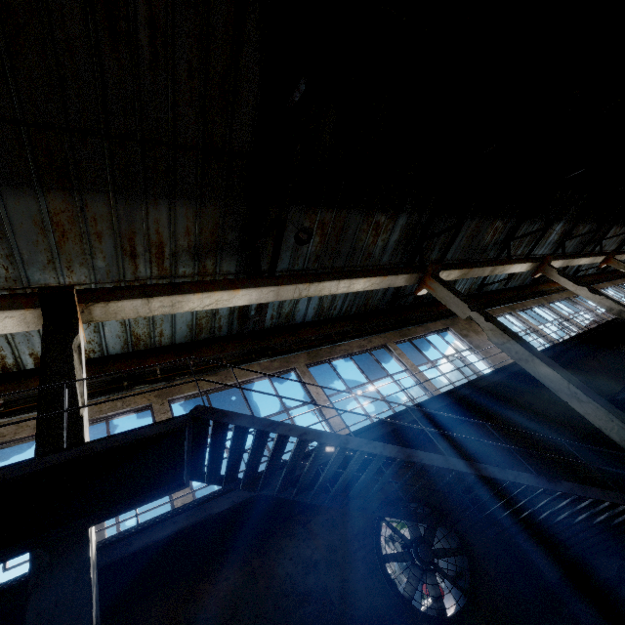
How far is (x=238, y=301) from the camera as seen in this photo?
7.32 metres

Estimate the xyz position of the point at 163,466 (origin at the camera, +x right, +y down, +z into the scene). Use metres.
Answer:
(-1.53, 1.58, 3.22)

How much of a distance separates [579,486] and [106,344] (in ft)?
31.8

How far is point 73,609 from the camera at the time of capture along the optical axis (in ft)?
8.96

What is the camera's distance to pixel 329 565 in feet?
19.8

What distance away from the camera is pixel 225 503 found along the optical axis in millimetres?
4277

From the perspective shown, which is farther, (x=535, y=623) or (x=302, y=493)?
(x=535, y=623)

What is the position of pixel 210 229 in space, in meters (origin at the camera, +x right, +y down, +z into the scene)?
(-2.54, -2.07, 7.77)

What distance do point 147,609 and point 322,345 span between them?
7.56 meters

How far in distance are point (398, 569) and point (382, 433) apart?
3.67 meters

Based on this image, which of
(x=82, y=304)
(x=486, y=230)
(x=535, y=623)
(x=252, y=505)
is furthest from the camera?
(x=486, y=230)

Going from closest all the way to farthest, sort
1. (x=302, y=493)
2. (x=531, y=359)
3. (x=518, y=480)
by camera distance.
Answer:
(x=518, y=480) → (x=302, y=493) → (x=531, y=359)

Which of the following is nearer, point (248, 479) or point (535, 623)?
point (248, 479)

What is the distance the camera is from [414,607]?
5770 millimetres

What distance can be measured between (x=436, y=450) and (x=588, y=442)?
18.6ft

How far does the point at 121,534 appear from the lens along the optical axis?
365 centimetres

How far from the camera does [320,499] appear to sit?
385 cm

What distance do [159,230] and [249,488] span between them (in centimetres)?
595

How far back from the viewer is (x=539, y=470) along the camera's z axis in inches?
360

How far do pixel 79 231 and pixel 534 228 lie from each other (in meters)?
19.9

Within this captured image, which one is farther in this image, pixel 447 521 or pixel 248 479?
pixel 447 521

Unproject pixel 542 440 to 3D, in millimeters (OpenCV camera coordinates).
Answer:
(7451, 4161, 10125)

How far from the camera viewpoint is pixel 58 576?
2863 millimetres
